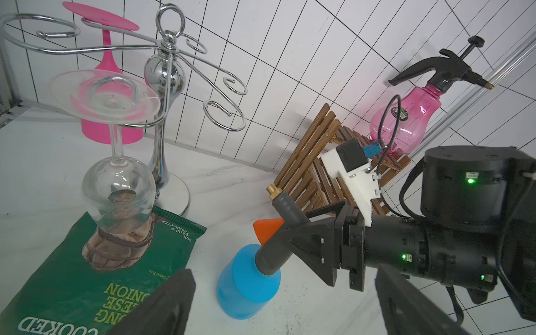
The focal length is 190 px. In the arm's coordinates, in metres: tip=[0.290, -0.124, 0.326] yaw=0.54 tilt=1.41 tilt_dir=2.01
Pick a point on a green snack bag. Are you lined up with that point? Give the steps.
Green snack bag: pixel (103, 270)
Going straight down, the gripper lands: below the image
Offset right in the image ≈ -0.123 m
Offset up in the image ≈ 0.075 m
Image right, in the arm's axes = (cos(yaw), sin(yaw)) = (cos(0.54), sin(0.54)) = (0.858, 0.514)
Image up, in the arm's axes = (-sin(yaw), cos(yaw)) = (-0.514, 0.858)
Move = offset right × image right + offset up × image up = -0.123 × (0.858, 0.514) + 0.075 × (-0.514, 0.858) = (-0.144, 0.001) m
Goal = tip + move = (0.290, -0.124) + (-0.144, 0.001) = (0.146, -0.123) m
Distance to move = √((-0.144)² + 0.001²) = 0.144 m
Lined up (within 0.02 m)? 0.144 ≥ 0.02, so no
